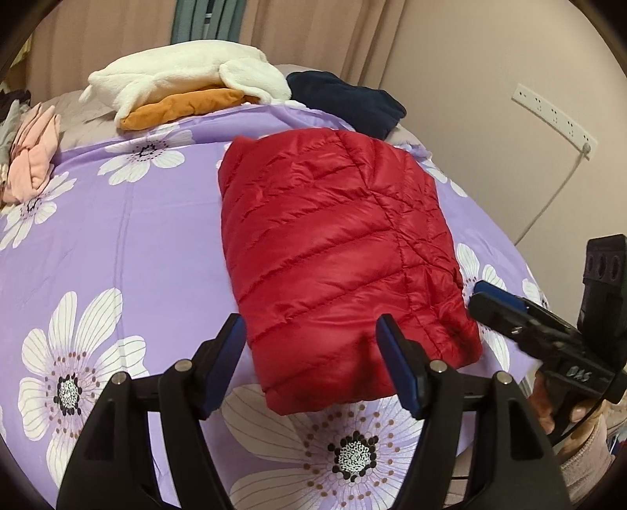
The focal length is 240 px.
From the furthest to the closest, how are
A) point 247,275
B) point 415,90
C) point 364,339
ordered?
point 415,90 → point 247,275 → point 364,339

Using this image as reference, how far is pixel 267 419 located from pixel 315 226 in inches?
6.69

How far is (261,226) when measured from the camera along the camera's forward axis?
0.20 m

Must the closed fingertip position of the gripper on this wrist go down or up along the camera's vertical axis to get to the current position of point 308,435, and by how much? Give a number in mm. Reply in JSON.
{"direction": "down", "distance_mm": 118}

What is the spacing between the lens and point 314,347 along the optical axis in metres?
0.14

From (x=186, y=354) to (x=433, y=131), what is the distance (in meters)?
1.27

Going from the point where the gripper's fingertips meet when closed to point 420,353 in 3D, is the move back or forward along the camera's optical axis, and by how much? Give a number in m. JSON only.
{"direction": "back", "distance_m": 0.043}

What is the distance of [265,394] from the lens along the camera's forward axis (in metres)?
0.16

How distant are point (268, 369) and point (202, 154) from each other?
442 millimetres

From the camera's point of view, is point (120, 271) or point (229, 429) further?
point (120, 271)

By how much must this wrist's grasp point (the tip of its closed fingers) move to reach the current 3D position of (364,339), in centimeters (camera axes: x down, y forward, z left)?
(1.2, 1.3, -2.9)

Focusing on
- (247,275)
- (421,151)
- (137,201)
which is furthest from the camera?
(421,151)

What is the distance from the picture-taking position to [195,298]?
0.796ft

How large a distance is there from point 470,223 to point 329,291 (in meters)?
0.48

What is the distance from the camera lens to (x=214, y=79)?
15.17 inches

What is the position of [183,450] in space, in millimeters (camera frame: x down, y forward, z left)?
(48, 41, 34)

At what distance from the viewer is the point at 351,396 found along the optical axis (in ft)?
0.46

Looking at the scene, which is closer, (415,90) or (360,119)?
(360,119)

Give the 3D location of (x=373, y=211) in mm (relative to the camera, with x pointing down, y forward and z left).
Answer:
(-39, 180, -42)

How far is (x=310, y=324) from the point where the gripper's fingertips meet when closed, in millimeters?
19

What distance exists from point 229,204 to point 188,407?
0.747 ft

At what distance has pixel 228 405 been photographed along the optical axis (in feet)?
0.59

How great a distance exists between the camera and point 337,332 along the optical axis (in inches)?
5.69

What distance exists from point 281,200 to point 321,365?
0.13 meters

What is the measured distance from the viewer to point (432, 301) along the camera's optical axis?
0.17 metres

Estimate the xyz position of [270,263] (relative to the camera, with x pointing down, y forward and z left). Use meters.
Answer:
(0.001, 0.177, 0.034)

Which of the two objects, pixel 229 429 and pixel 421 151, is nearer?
pixel 229 429
